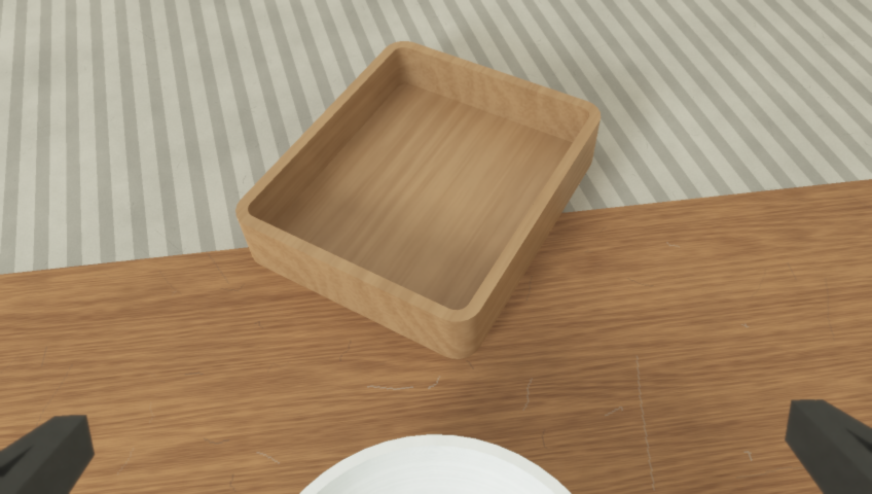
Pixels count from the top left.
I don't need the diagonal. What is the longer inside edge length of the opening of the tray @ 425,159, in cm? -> 13 cm
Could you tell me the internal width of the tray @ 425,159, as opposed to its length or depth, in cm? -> 11 cm
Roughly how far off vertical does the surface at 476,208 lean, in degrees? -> 90 deg
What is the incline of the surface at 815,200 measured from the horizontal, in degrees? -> 0 deg
